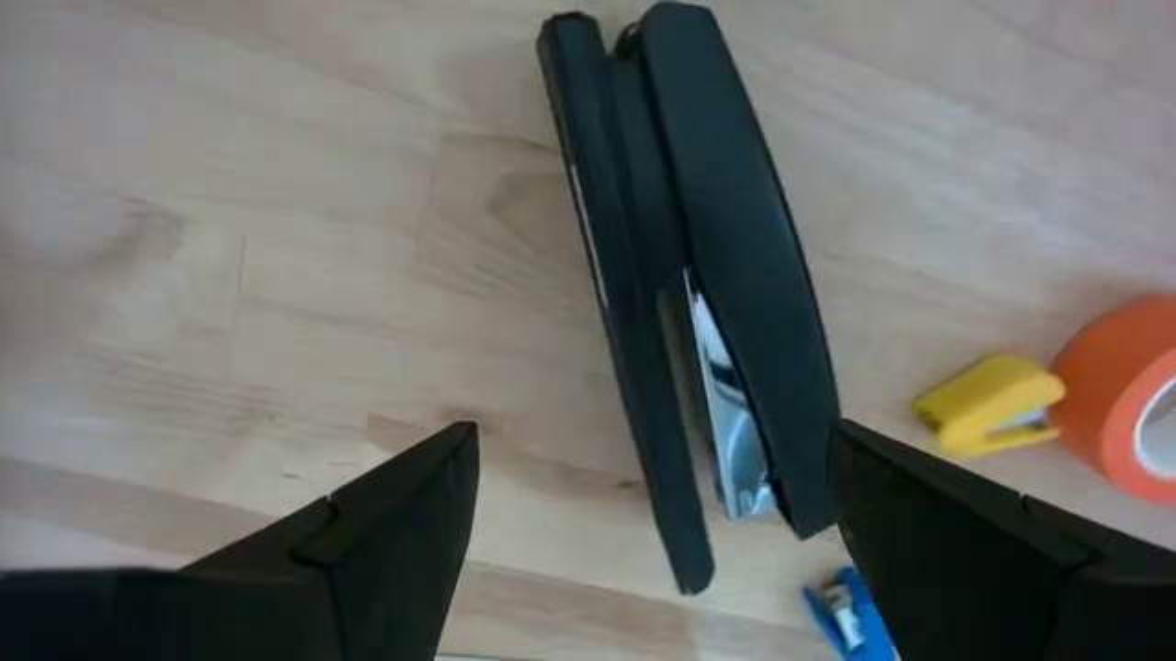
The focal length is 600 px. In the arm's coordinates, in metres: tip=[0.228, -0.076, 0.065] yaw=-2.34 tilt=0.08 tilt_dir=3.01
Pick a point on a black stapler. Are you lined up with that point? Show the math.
Black stapler: pixel (689, 292)
Going straight down, the gripper lands at: (622, 330)
Offset right in the picture ~ 0.016 m
Offset up in the picture ~ 0.010 m
Picture right, in the arm's axes = (cos(yaw), sin(yaw)) = (cos(-2.34), sin(-2.34)) = (-0.696, -0.718)
Picture up, in the arm's axes = (-sin(yaw), cos(yaw)) = (0.718, -0.696)
Move = offset right * picture right + offset up * picture up = 0.016 * (-0.696, -0.718) + 0.010 * (0.718, -0.696) = (-0.004, -0.018) m
Goal = tip + move = (0.228, -0.076) + (-0.004, -0.018) = (0.224, -0.094) m
Length of the move = sqrt((-0.004)**2 + (-0.018)**2) = 0.018 m
Lined up (within 0.02 m)? 0.018 < 0.02, so yes
